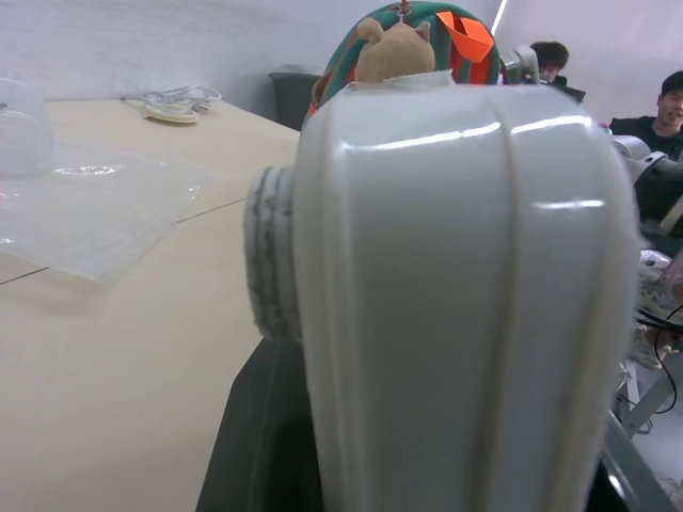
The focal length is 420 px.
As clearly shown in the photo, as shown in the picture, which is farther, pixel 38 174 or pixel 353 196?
pixel 38 174

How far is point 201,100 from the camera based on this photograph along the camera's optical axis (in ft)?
2.786

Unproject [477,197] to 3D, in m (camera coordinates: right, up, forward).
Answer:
(0.016, 0.007, 0.050)

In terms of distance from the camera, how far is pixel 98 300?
1.006 ft

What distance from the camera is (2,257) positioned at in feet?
1.028

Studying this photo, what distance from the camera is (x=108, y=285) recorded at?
1.055 ft

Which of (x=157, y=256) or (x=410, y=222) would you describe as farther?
(x=157, y=256)

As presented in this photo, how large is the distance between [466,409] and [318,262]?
0.027 m

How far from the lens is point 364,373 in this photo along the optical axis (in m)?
0.053

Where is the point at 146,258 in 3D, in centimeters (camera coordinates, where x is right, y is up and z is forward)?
(-16.7, -0.1, 35.9)

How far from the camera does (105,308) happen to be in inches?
11.89

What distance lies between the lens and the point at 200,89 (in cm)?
90.0

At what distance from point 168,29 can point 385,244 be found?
944mm

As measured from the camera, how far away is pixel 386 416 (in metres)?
0.054

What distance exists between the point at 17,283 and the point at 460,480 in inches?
13.71

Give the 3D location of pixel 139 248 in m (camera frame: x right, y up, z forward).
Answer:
(-0.179, 0.008, 0.369)

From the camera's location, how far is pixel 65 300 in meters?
0.298

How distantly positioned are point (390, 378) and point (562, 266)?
0.082ft

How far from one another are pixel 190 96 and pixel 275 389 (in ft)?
3.023

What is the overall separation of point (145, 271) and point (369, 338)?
13.27 inches
